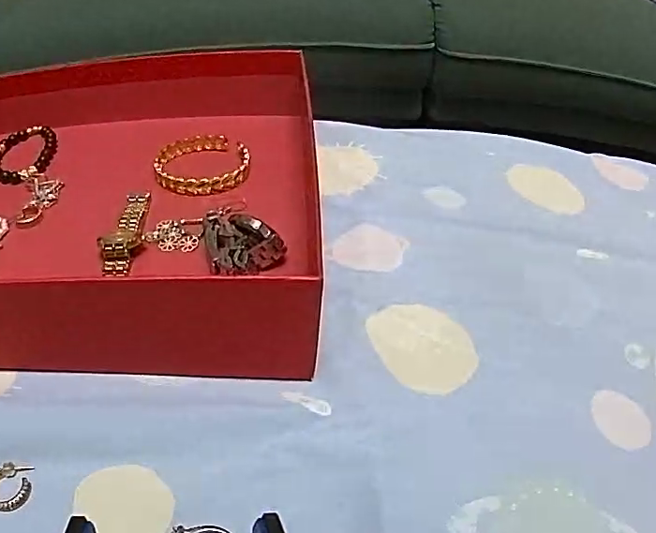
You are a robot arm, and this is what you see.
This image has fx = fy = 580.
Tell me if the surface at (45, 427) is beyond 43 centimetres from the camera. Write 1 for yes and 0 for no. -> 0
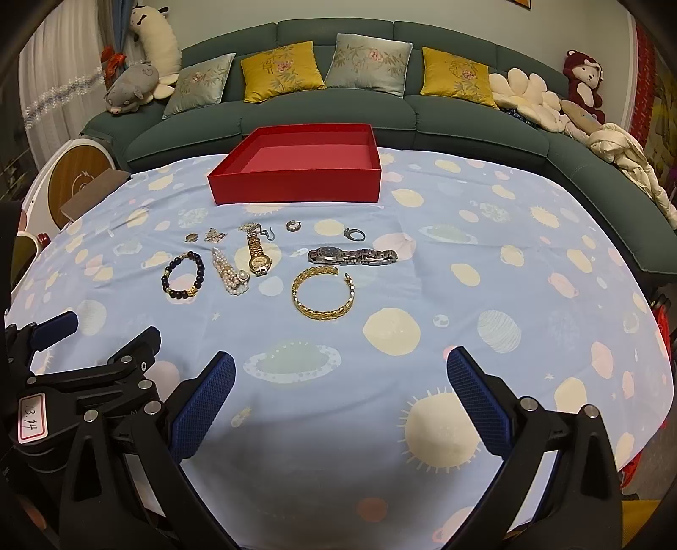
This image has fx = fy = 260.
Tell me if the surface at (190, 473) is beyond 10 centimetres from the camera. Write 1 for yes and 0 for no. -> 1
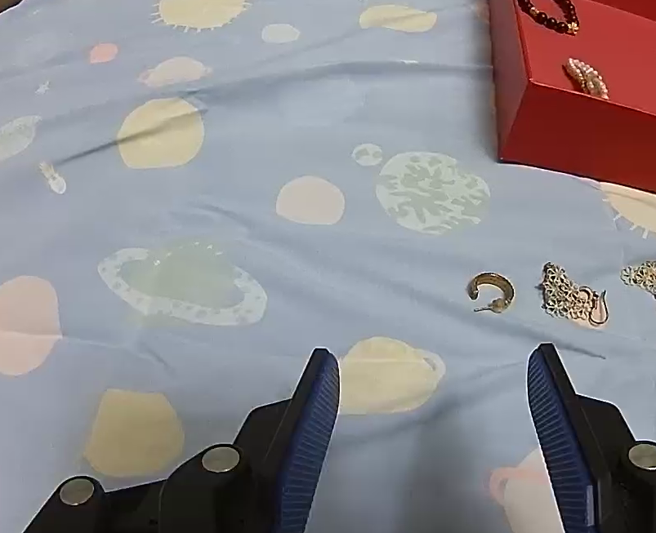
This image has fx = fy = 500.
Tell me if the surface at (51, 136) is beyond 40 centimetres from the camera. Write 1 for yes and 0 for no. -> 0
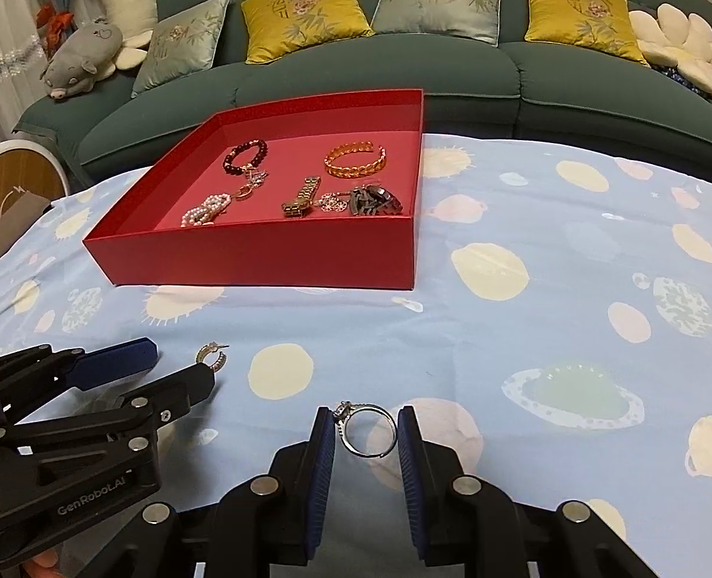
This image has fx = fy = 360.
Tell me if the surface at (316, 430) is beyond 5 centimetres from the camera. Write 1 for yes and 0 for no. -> 1
